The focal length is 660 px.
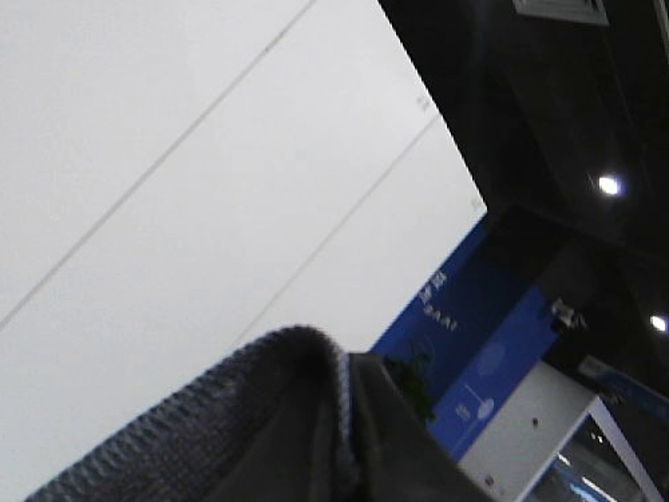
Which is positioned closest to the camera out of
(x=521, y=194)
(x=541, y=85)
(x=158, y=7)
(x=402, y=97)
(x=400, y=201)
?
(x=158, y=7)

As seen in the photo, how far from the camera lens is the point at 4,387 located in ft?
3.520

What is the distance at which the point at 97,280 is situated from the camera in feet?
3.577

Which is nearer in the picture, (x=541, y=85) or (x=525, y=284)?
(x=541, y=85)

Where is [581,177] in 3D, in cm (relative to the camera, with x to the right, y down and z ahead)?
(177.5, -53.1, 474.7)

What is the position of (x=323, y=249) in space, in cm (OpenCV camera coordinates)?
(-2.3, -0.3, 135.9)

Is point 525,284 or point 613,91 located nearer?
point 613,91

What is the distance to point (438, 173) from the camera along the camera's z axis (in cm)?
147.8

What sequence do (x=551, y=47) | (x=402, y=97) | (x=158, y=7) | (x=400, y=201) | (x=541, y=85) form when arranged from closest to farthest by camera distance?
(x=158, y=7), (x=402, y=97), (x=400, y=201), (x=551, y=47), (x=541, y=85)

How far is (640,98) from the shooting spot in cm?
376.7

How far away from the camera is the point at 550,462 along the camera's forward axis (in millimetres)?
6878

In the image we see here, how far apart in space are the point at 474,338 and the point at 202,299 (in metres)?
4.529

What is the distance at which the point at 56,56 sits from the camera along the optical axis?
0.929m

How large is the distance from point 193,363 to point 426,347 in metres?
4.547

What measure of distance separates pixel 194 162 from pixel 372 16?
428mm

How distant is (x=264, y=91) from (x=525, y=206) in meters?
4.701

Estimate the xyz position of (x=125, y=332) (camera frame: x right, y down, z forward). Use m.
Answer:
(-0.364, 0.142, 1.161)

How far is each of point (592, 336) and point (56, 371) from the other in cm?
609.3

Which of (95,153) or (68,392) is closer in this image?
(95,153)

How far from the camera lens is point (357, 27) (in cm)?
119.8

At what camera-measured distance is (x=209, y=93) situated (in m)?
1.082

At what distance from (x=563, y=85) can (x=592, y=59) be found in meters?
0.324

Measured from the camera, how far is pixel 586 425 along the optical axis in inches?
274.48
